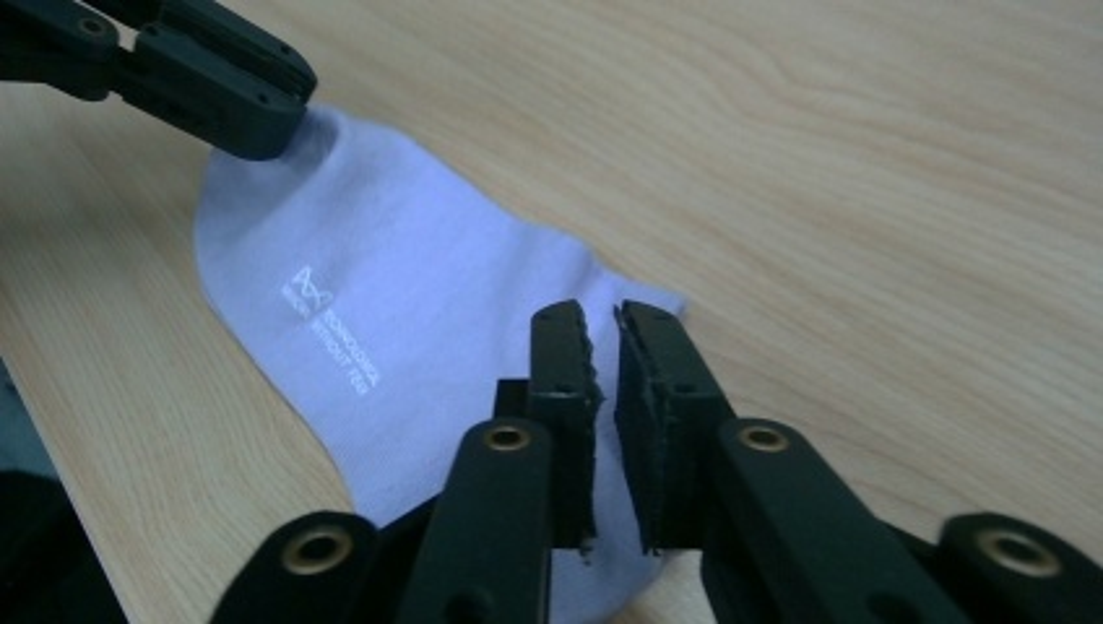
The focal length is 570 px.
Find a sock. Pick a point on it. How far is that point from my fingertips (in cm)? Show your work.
Where the fingertips would meet: pixel (595, 344), depth ≈ 11.2 cm
Sock: pixel (381, 279), depth ≈ 16.9 cm
Forward = object depth - fingertip depth = 16.9 - 11.2 = 5.7 cm
Right of the fingertips ≈ -5.9 cm
Down from the fingertips ≈ -1.6 cm
Straight-line distance = √(forward² + right² + down²) = √(5.7² + (-5.9)² + (-1.6)²) = 8.4 cm
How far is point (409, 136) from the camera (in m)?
0.205
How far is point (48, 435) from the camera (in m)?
0.155
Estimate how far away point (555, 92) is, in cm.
21.1
